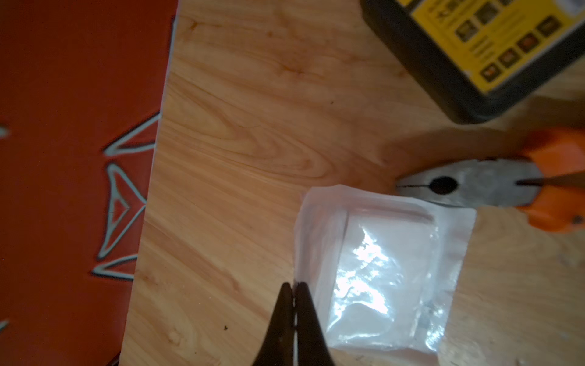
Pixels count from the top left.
Query: How distant is pixel (352,277) from pixel (209,229)?
A. 2.8 in
B. 4.8 in
Result: B.
Query: is pixel (167,77) behind pixel (355,90) depth-wise
A. Yes
B. No
Result: A.
Query: What's the camera's distance to pixel (402,167)?
A. 4.8 in
B. 7.2 in
Result: A.
Query: depth of pixel (424,295)
A. 8.6 in
B. 4.7 in
Result: B.
Query: How far away from the viewer does pixel (331,37) sit?
A. 5.1 in
B. 2.8 in
Result: A.
